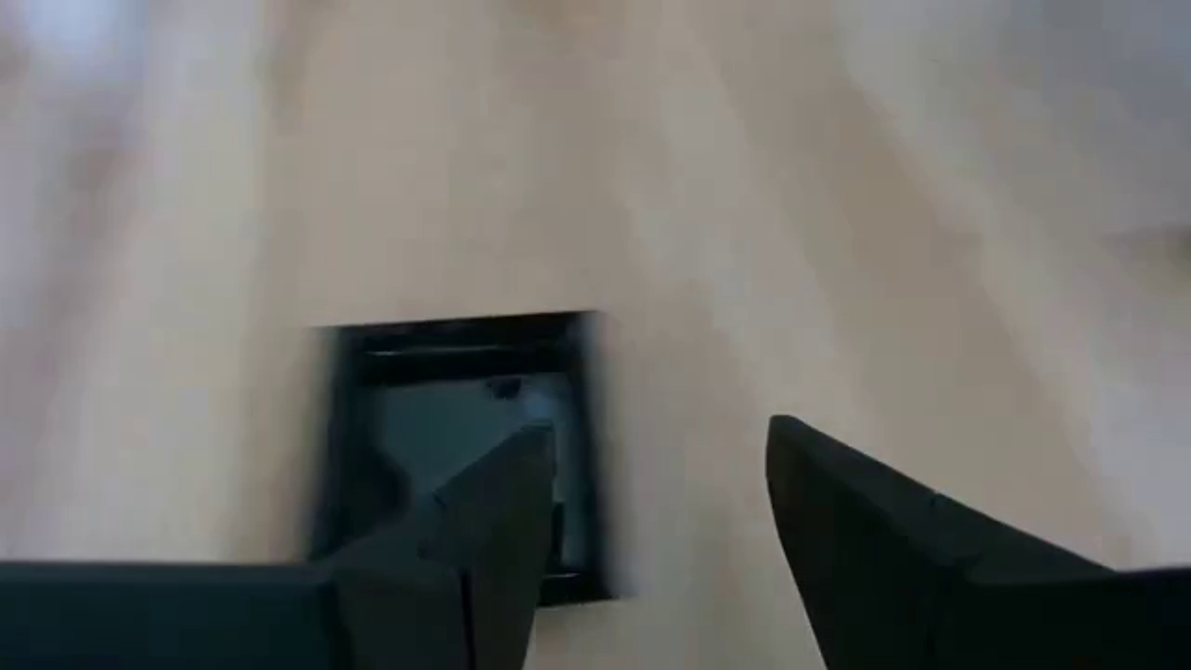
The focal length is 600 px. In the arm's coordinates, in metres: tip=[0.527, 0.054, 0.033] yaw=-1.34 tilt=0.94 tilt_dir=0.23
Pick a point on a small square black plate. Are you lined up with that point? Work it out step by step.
Small square black plate: at (443, 382)
Where the gripper would land if it went straight down: (645, 495)
Offset right in the picture ≈ -0.047 m
Offset up in the picture ≈ 0.024 m
Picture right, in the arm's axes = (cos(yaw), sin(yaw)) = (cos(-1.34), sin(-1.34)) = (0.229, -0.973)
Picture up, in the arm's axes = (-sin(yaw), cos(yaw)) = (0.973, 0.229)
Move = offset right × picture right + offset up × picture up = -0.047 × (0.229, -0.973) + 0.024 × (0.973, 0.229) = (0.013, 0.051) m
New position = tip + move = (0.527, 0.054) + (0.013, 0.051) = (0.540, 0.105) m
Distance to move = √(0.013² + 0.051²) = 0.053 m
Lined up (within 0.02 m)? 0.053 ≥ 0.02, so no
